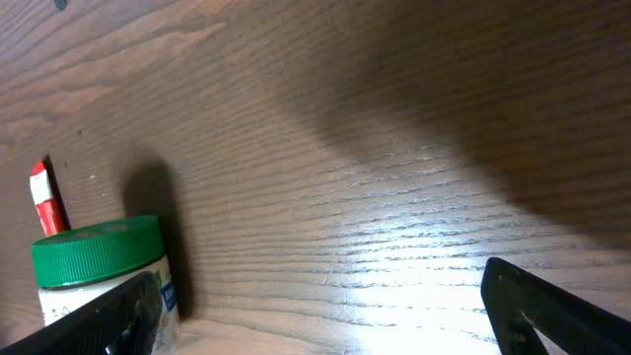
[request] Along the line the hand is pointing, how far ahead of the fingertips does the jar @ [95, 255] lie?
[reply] Roughly 63 millimeters ahead of the tips.
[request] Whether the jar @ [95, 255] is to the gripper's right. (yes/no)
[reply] No
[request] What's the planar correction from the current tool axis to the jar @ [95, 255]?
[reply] Shift 116 millimeters to the left and 38 millimeters down.
